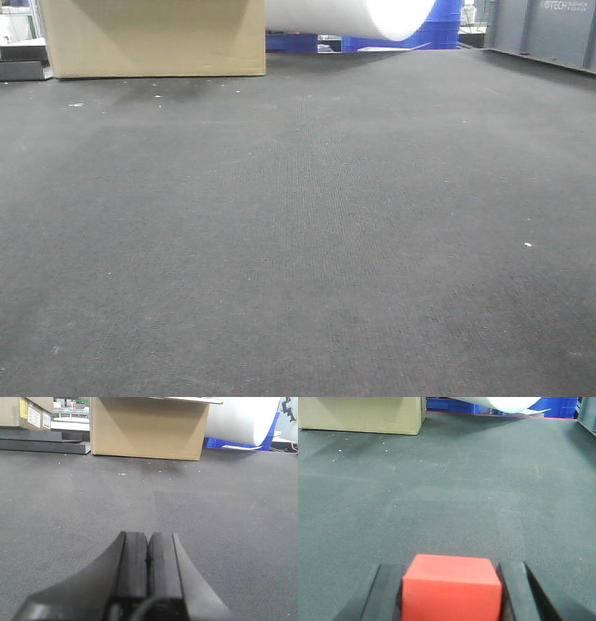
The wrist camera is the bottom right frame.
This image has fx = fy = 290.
The red block seen at (451,604) and the point at (321,474) are 0.76m apart.
Measured from the camera, the point at (447,600) is 0.09m away.
Between the point at (479,480) and the point at (434,564), the distance is 0.66m.
Looking through the camera, the red block seen at (451,604) is about 0.09m away.
The point at (434,564) lies at roughly 0.10m from the camera.
Comparing the point at (321,474) with the point at (451,421), the object at greater depth is the point at (451,421).
The point at (307,416) lies at roughly 1.05m from the camera.
As far as I can tell, the point at (479,480) is 0.75m from the camera.
